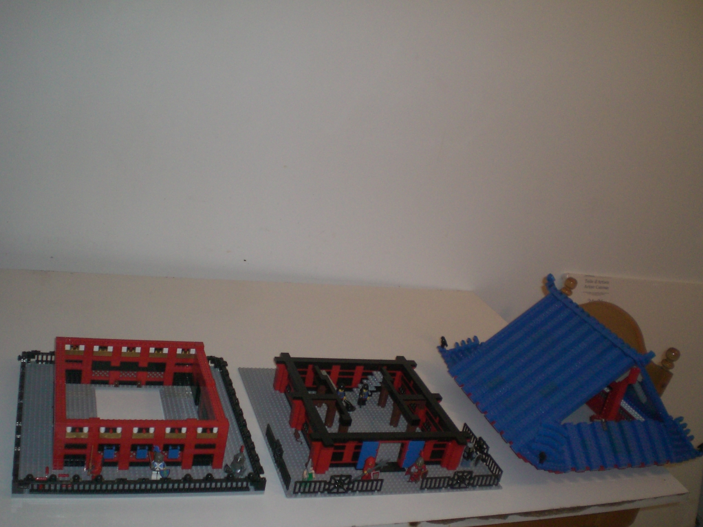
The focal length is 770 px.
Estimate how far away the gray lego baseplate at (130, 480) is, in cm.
124.7
